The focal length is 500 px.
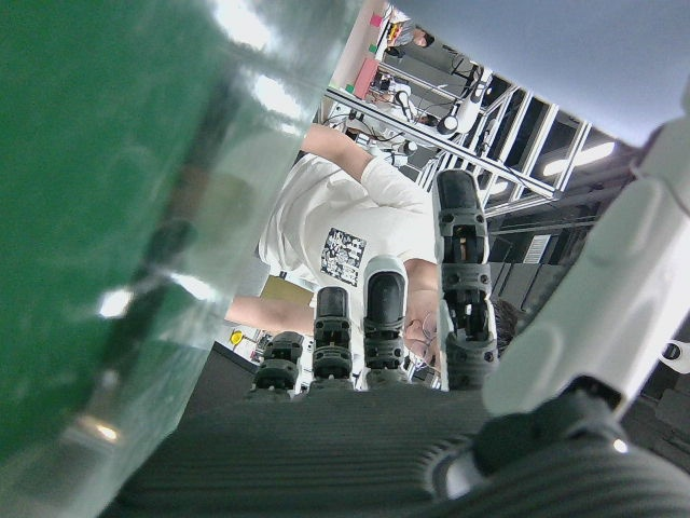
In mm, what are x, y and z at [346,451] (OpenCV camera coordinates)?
(0, 38, 101)

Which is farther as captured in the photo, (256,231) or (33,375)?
(256,231)

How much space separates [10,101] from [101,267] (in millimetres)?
37

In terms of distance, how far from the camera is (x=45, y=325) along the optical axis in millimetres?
100

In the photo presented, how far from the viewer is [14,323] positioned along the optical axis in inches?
3.71

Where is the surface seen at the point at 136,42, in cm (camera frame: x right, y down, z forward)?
(-3.9, -4.1, 9.2)

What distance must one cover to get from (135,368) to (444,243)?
0.12m

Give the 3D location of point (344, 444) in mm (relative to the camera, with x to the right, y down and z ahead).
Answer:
(0, 37, 103)

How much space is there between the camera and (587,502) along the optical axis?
7.9cm

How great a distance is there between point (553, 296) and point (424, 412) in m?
0.04

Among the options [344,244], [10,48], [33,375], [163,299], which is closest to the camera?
[10,48]

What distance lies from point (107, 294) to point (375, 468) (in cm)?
6.9

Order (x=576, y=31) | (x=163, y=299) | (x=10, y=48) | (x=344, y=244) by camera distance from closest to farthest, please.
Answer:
(x=10, y=48) → (x=163, y=299) → (x=576, y=31) → (x=344, y=244)

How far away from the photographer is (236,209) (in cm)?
16.7

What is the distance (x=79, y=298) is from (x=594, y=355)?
0.332ft

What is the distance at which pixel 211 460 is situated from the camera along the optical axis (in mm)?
101

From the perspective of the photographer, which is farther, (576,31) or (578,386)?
(576,31)

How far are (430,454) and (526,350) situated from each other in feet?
0.09

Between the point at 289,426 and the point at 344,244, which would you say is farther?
the point at 344,244

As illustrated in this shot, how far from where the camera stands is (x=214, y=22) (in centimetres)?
10.4

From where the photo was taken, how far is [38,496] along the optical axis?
0.379 ft

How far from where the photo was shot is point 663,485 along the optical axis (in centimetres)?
8.0

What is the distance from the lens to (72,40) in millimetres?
84
